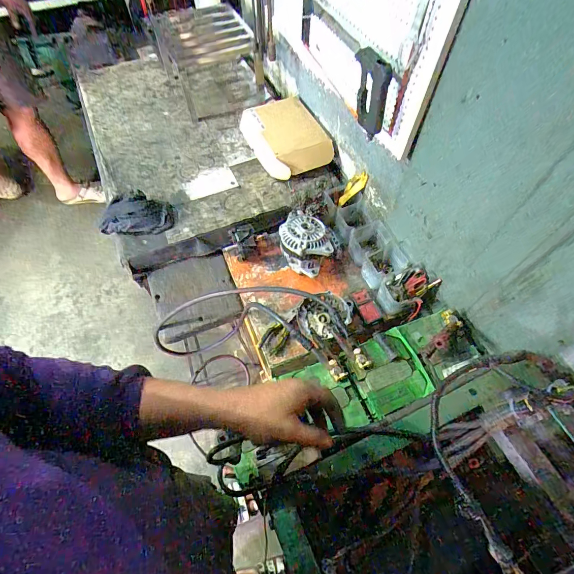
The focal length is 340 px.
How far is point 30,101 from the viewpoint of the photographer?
139.7 centimetres

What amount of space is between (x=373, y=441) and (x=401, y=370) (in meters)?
0.26

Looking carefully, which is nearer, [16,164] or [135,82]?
[135,82]

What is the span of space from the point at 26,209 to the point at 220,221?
4.316ft

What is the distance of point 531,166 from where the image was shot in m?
0.54

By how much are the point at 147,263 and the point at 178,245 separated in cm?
11.1

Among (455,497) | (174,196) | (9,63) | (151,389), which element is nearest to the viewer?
(151,389)

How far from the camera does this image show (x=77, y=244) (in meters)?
1.60

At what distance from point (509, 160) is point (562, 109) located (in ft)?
0.35

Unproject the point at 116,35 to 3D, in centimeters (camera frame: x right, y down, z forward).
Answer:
(-68.9, -101.3, 136.0)

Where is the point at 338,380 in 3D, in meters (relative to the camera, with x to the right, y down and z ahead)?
(0.112, 0.204, 0.738)

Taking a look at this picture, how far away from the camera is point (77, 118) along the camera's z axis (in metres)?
1.50

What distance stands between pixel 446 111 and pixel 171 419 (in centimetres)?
72.4

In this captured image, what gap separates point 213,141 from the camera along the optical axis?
1201mm

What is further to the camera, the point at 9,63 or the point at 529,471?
the point at 9,63

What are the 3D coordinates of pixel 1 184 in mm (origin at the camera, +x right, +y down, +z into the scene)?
(-1396, -501, 1650)

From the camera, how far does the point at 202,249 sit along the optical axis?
1.02 m

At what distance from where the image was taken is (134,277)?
3.247ft

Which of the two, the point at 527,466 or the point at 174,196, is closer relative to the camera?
the point at 527,466

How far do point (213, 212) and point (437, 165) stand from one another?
24.90 inches

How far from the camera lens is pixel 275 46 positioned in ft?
3.44

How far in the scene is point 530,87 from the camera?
0.52 m

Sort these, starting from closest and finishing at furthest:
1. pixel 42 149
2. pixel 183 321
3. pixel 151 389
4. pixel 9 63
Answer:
pixel 151 389, pixel 183 321, pixel 9 63, pixel 42 149
